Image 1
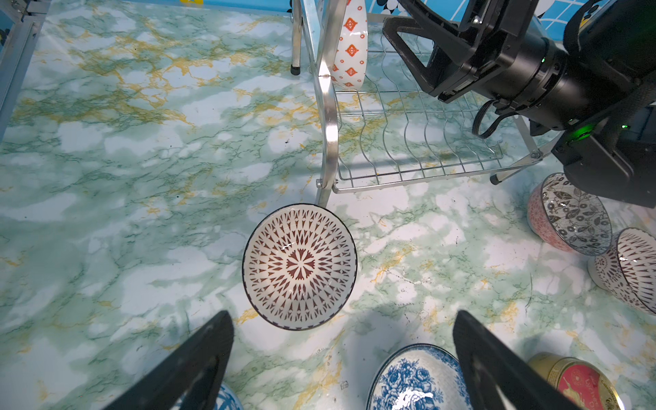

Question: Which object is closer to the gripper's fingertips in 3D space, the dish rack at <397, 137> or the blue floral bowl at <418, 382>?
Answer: blue floral bowl

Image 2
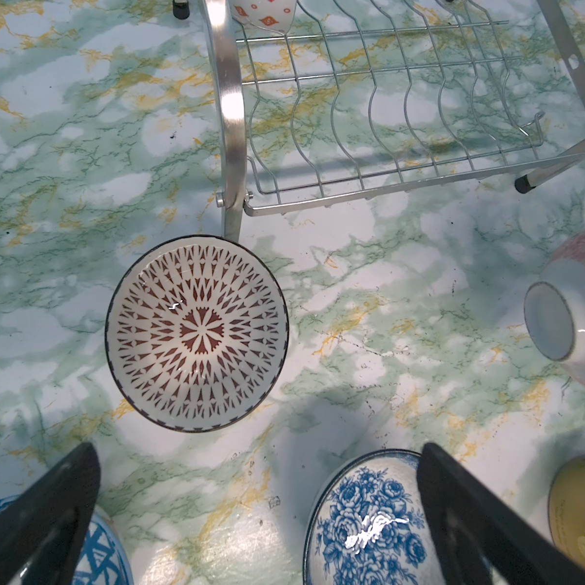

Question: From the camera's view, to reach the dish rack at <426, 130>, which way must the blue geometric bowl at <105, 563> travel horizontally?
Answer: right

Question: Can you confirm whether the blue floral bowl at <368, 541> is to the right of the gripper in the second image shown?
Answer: yes

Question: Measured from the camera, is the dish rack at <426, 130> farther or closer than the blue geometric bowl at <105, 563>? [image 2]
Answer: farther

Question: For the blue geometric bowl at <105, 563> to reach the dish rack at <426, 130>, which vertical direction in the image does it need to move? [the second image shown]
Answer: up

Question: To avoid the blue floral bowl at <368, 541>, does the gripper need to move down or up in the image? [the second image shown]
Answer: up

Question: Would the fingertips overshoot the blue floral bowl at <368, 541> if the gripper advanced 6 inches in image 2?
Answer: yes

